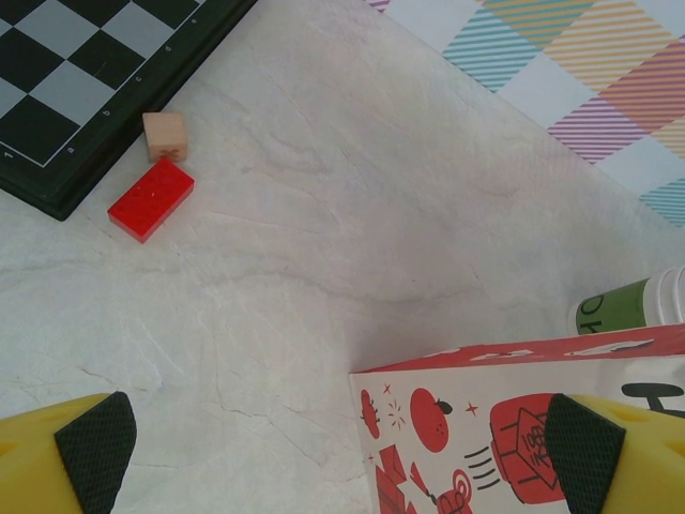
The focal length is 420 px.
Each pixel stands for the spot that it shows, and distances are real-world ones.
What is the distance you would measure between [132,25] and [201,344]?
264mm

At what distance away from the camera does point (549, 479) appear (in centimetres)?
18.3

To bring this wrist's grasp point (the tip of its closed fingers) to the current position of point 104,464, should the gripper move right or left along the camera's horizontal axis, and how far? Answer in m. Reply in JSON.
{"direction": "left", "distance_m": 0.047}

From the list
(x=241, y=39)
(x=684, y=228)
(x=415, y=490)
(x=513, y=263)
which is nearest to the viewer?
(x=415, y=490)

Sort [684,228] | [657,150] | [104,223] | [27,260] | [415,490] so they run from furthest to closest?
[684,228], [657,150], [104,223], [27,260], [415,490]

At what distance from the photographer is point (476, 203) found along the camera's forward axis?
47.7 cm

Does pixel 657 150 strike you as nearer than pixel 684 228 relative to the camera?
Yes

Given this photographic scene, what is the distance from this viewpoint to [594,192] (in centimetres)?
56.4

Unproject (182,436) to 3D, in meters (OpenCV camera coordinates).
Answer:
(-0.112, 0.130, 0.305)

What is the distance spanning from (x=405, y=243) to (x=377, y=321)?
3.46 inches

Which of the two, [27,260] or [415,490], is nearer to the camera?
[415,490]

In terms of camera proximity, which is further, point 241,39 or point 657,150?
point 657,150

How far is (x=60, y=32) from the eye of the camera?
314 mm

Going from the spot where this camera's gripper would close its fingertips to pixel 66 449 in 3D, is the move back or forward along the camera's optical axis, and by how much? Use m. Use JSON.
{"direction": "back", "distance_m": 0.021}

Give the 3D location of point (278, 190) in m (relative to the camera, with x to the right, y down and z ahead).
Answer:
(-0.053, -0.063, 0.391)

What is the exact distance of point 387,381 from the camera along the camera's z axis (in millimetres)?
303

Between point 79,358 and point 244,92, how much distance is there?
0.273 m

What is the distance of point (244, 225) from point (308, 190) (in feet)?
0.241

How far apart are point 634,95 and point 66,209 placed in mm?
590

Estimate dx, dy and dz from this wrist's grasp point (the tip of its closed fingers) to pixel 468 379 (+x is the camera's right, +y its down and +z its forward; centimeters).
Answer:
(7.1, 3.1, 13.6)

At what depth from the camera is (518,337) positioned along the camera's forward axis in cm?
44.5

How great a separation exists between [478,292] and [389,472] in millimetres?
213

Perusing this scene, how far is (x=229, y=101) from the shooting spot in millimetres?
398

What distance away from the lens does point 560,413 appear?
89 mm

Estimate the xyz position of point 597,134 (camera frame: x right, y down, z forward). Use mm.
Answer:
(337, -160, 536)

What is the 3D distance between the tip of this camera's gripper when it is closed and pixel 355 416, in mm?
286

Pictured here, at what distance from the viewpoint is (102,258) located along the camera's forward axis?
0.319m
